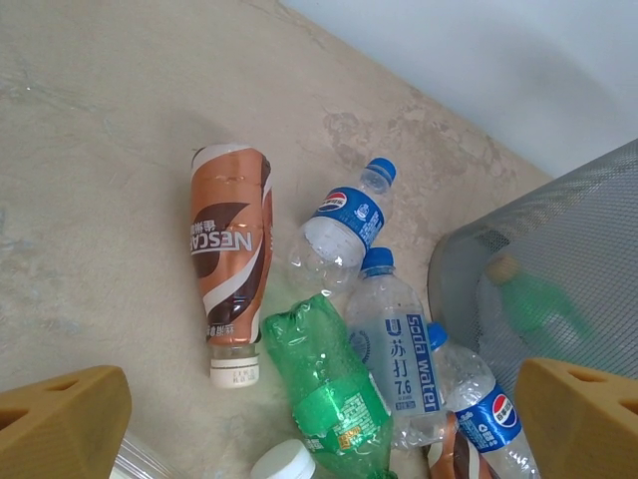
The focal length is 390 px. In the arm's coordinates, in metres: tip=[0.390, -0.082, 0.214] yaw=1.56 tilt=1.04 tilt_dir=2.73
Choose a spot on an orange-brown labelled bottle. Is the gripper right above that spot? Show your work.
Orange-brown labelled bottle: pixel (231, 207)
Going straight down, the gripper lands at: (141, 408)
Offset right in the picture ≈ 0.021 m
Offset up in the picture ≈ 0.121 m
Picture right, in the arm's axes = (cos(yaw), sin(yaw)) = (cos(1.56), sin(1.56)) = (0.011, 1.000)
Picture up, in the arm's axes = (-sin(yaw), cos(yaw)) = (-1.000, 0.011)
Move = offset right × picture right + offset up × picture up = 0.021 × (0.011, 1.000) + 0.121 × (-1.000, 0.011) = (-0.121, 0.022) m
Goal = tip + move = (0.390, -0.082) + (-0.121, 0.022) = (0.269, -0.060) m
Length of the move = √((-0.121)² + 0.022²) = 0.123 m
Lined up (within 0.02 m)? 0.123 ≥ 0.02, so no
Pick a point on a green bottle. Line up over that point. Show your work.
Green bottle: pixel (340, 411)
Going straight down, the gripper lands at: (141, 408)
Offset right in the picture ≈ 0.111 m
Offset up in the picture ≈ 0.000 m
Picture right, in the arm's axes = (cos(yaw), sin(yaw)) = (cos(1.56), sin(1.56)) = (0.011, 1.000)
Picture up, in the arm's axes = (-sin(yaw), cos(yaw)) = (-1.000, 0.011)
Move = offset right × picture right + offset up × picture up = 0.111 × (0.011, 1.000) + 0.000 × (-1.000, 0.011) = (0.001, 0.111) m
Goal = tip + move = (0.390, -0.082) + (0.001, 0.111) = (0.391, 0.029) m
Length of the move = √(0.001² + 0.111²) = 0.111 m
Already lined up (within 0.02 m)? 0.111 ≥ 0.02, so no
